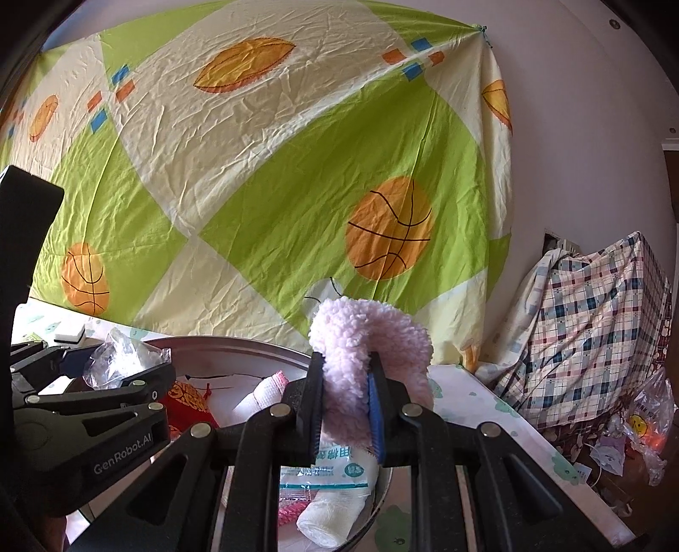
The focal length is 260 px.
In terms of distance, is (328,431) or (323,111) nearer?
(328,431)

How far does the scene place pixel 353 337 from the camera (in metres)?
0.12

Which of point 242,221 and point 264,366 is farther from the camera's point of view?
point 242,221

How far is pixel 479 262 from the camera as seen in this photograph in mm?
379

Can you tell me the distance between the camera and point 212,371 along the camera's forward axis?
0.28 metres

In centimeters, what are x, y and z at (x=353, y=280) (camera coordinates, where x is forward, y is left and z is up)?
(39.5, -1.6, 1.8)

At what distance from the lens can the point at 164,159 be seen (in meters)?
0.28

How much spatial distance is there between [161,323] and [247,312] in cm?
16.9

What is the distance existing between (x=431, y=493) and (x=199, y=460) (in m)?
0.06

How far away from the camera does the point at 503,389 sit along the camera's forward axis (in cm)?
42.8

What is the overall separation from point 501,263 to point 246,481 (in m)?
0.48

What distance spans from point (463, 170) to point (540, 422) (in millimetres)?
502

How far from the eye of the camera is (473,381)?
38.7cm

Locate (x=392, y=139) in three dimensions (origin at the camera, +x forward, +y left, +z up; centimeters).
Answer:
(35.5, -7.9, 24.1)

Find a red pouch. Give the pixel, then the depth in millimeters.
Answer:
(186,399), 161 millimeters

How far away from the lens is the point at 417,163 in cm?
36.1

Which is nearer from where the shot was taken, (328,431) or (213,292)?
(328,431)

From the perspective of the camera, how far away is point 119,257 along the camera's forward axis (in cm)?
31.0
